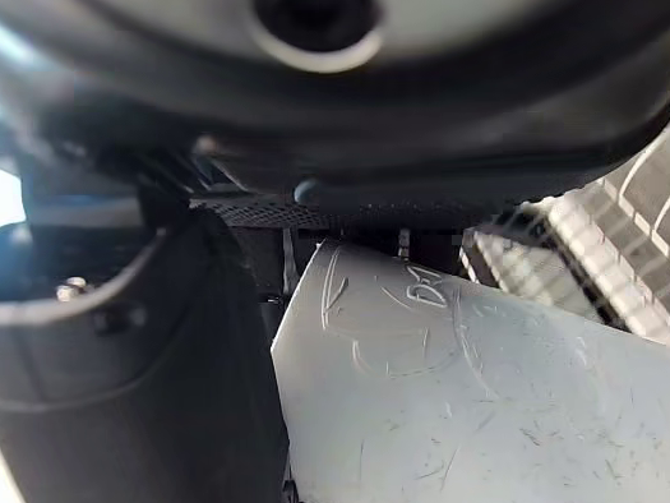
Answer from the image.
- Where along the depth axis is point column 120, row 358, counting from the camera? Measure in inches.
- 1.8 inches
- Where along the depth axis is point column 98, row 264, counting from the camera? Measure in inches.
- 1.9 inches
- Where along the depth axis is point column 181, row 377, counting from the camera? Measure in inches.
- 2.0 inches
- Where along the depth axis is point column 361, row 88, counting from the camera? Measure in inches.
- 1.9 inches
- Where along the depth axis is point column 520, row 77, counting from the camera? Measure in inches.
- 1.9 inches
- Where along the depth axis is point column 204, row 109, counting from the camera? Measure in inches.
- 1.9 inches
